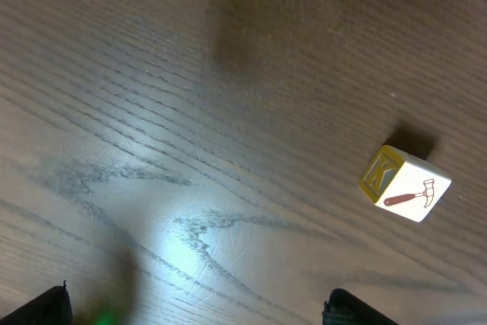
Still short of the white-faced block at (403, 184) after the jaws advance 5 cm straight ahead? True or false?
true
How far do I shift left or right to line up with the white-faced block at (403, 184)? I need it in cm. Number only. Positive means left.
-11.4
